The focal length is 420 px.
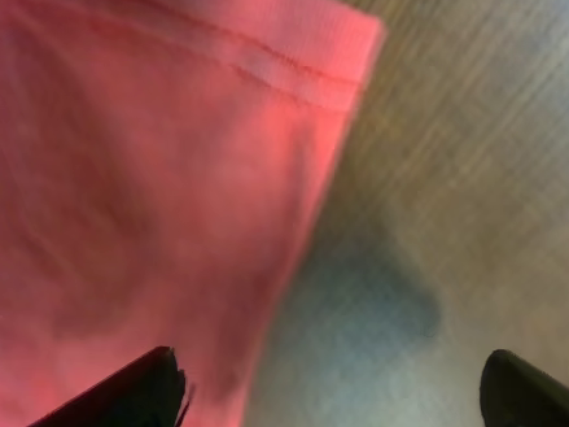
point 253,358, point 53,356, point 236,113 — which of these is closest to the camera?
point 236,113

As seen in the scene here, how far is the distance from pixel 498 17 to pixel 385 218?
0.151 ft

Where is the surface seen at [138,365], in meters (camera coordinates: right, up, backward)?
(-0.028, -0.029, -0.083)

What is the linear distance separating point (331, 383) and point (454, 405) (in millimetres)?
37

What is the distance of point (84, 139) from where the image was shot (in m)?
0.105

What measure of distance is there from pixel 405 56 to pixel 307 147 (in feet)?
0.089

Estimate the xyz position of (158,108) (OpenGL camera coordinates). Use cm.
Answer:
(-2.7, 2.3, -9.6)

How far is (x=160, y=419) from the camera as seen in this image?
0.285ft

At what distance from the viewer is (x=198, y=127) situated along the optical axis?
0.314 ft

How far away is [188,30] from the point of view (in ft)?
0.285

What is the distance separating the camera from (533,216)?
3.41 inches

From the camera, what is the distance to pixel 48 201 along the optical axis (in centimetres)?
11.6

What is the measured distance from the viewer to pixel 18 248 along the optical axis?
0.419 feet

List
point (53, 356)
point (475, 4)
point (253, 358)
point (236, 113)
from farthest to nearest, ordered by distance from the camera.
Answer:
point (53, 356) → point (253, 358) → point (236, 113) → point (475, 4)

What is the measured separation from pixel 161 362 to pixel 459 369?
3.06 inches

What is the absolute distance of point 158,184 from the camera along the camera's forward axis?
105 millimetres

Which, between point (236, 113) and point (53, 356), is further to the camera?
point (53, 356)

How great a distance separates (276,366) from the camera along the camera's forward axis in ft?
0.415

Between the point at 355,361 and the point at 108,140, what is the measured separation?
8.7cm

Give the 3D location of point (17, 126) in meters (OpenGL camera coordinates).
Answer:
(-0.064, 0.021, -0.108)

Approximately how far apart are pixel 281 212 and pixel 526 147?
55 millimetres

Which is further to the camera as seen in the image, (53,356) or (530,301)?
(53,356)

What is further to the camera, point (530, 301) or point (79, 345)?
point (79, 345)
